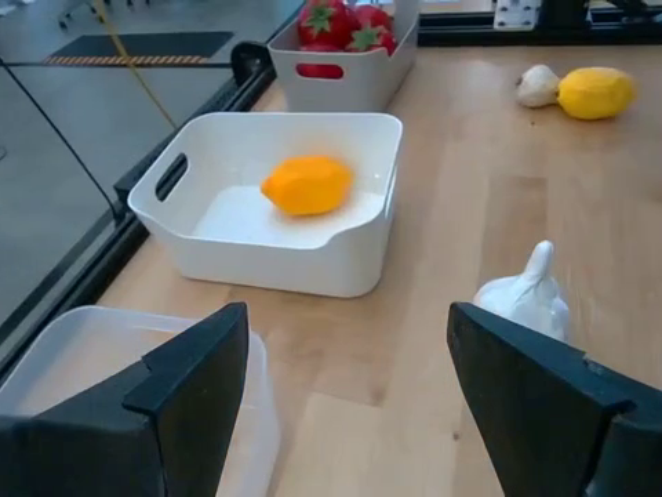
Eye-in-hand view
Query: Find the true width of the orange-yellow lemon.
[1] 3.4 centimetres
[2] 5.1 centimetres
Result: [2]
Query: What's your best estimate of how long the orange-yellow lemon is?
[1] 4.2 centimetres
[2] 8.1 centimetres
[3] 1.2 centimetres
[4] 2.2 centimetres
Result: [2]
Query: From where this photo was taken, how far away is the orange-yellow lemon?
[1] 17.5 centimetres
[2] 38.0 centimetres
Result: [2]
